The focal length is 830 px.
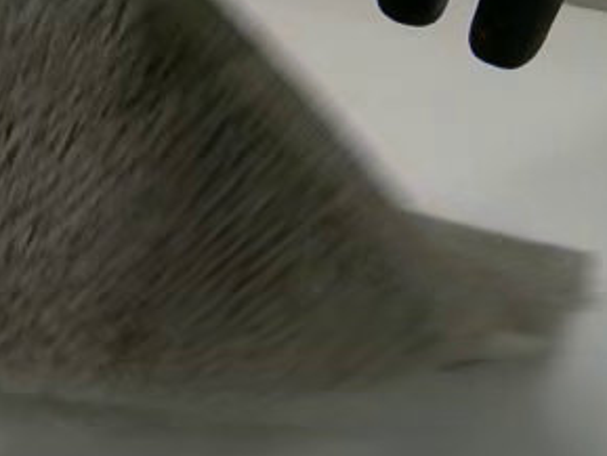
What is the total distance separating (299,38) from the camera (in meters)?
0.429

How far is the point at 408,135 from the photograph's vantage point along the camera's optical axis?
331mm

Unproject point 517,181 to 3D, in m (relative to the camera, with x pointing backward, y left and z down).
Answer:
(-0.306, -0.073, -0.016)

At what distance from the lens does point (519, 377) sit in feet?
0.675

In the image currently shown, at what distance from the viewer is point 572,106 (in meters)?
0.389

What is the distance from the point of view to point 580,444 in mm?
189

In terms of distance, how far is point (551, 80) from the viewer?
423 millimetres

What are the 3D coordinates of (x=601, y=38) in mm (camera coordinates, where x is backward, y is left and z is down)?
(-518, -169, -109)

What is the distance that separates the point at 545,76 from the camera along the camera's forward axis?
42.5cm

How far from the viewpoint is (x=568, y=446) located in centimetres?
18.8

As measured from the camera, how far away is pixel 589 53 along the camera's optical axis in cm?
48.1
